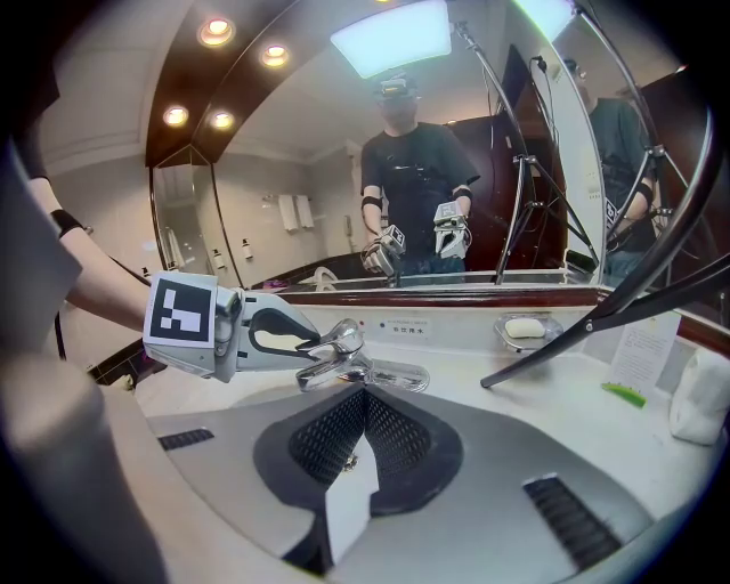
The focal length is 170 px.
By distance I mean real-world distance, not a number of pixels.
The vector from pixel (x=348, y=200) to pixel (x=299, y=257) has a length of eighty-three centimetres.
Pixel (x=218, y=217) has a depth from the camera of one hundred six centimetres.
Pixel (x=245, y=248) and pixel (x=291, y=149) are one hundred twenty-four centimetres apart.
